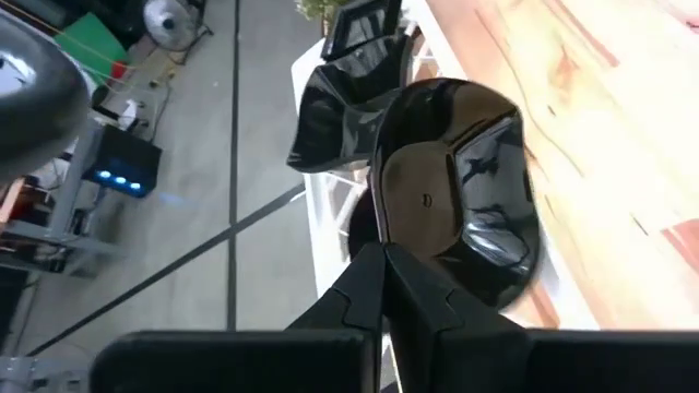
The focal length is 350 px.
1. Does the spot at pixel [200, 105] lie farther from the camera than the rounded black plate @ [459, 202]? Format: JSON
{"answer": true}
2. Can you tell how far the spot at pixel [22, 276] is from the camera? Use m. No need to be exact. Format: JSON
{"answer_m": 3.65}
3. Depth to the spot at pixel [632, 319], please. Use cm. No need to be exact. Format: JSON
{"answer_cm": 25}
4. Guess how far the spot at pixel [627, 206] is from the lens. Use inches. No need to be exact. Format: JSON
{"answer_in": 11}
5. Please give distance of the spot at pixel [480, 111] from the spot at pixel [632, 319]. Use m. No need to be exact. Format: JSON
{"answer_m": 0.22}
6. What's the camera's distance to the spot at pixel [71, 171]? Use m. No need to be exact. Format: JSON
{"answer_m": 2.64}
